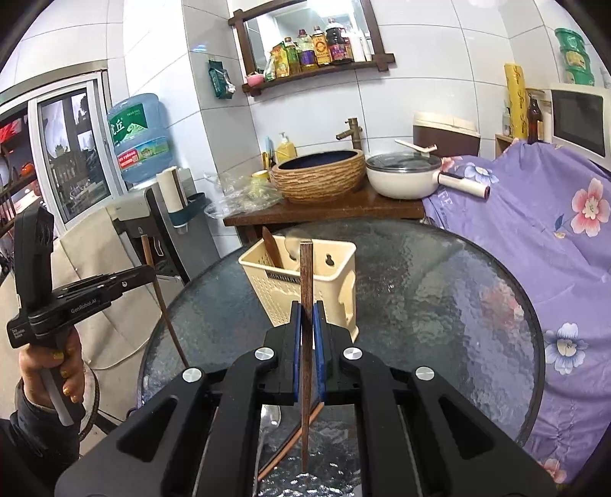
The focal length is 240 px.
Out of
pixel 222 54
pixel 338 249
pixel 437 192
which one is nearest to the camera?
pixel 338 249

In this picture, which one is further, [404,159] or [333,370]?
[404,159]

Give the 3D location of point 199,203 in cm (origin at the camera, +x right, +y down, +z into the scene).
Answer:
(-45.1, -18.3, 91.9)

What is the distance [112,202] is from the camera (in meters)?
0.836

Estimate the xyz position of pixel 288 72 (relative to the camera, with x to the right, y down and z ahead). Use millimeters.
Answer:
(-76, -816, 878)

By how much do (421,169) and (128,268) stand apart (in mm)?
1347

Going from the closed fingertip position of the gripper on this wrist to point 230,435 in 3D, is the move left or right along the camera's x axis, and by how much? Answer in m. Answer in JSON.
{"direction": "left", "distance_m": 0.020}

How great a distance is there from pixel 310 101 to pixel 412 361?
45.71 inches

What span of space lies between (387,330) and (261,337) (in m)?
0.210

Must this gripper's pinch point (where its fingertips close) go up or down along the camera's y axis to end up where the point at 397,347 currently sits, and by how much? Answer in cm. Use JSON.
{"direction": "down", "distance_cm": 11.2}

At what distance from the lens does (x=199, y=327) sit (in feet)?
1.395

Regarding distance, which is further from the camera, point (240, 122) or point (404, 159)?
point (240, 122)

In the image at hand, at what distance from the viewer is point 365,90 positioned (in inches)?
35.92

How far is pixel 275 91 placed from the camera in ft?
3.379

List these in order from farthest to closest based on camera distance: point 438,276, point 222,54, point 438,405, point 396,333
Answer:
1. point 222,54
2. point 438,276
3. point 396,333
4. point 438,405

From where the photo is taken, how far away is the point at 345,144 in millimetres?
1091

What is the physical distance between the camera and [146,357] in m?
0.361

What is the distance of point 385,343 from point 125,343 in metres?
1.233

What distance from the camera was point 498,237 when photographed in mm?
489

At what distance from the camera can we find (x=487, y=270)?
1.250 feet

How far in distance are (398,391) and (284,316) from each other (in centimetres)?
28.3

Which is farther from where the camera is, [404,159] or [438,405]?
[404,159]

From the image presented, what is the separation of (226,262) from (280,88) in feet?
3.092

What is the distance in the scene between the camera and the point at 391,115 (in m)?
0.941

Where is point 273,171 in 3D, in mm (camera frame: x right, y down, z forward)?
(-122, -296, 882)

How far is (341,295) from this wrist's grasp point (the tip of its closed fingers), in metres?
0.143

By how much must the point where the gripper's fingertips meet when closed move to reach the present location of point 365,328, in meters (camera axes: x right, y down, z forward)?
(0.096, 0.094, 0.226)
